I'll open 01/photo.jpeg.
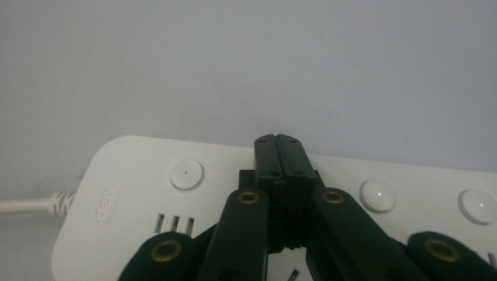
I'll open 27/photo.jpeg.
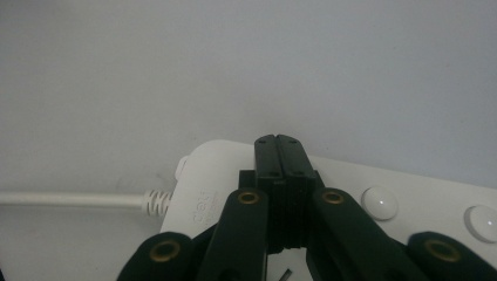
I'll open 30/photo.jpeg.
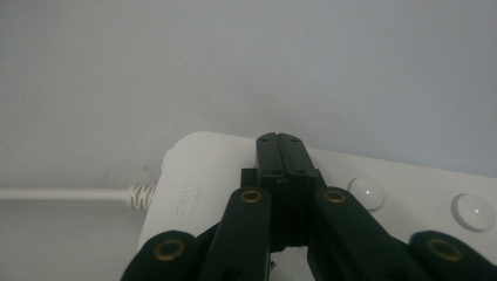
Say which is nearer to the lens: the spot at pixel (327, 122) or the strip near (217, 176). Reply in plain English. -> When the spot at pixel (327, 122) and the strip near (217, 176) are compared by distance to the camera, the closer is the strip near (217, 176).
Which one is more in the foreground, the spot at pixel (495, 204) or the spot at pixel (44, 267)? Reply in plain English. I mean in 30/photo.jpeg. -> Comparing how far the spot at pixel (495, 204) and the spot at pixel (44, 267) are from the camera, the nearer is the spot at pixel (495, 204).
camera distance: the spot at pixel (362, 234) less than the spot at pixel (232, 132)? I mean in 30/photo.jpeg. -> yes
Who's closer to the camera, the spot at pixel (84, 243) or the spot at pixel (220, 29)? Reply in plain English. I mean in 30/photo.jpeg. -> Of the spot at pixel (84, 243) and the spot at pixel (220, 29), the shallower in depth is the spot at pixel (84, 243).
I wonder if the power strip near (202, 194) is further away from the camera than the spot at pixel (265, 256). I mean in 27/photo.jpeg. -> yes
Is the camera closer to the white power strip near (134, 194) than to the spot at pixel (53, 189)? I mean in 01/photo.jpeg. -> yes
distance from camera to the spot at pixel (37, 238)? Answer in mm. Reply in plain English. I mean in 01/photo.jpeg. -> The spot at pixel (37, 238) is at a depth of 129 mm.
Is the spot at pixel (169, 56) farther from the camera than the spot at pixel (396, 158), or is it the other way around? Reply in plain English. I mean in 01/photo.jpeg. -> Depth comparison of the spot at pixel (169, 56) and the spot at pixel (396, 158): the farther is the spot at pixel (169, 56).
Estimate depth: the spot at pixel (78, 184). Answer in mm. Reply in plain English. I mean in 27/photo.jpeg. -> The spot at pixel (78, 184) appears at a camera distance of 144 mm.
